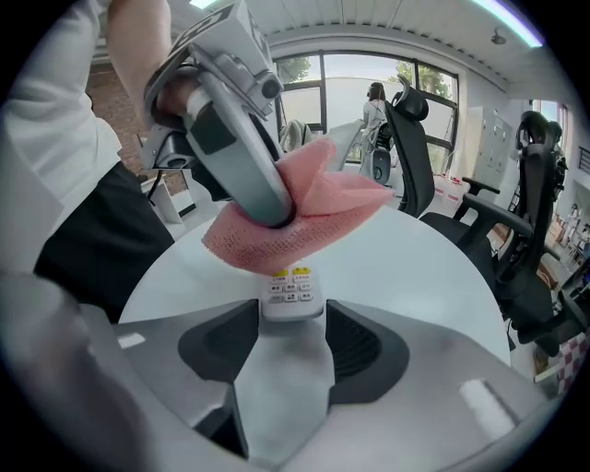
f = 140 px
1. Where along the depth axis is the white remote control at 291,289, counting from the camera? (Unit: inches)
Maybe 3.3 in.
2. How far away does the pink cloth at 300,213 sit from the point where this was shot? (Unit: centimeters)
Around 9.4 cm.
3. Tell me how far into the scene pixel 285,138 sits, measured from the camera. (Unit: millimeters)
It's about 600 mm away.
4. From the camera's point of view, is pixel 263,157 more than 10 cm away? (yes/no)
No.
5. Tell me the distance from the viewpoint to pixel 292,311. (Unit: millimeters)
73 mm from the camera.
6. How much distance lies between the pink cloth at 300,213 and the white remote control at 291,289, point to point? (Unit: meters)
About 0.051 m apart.
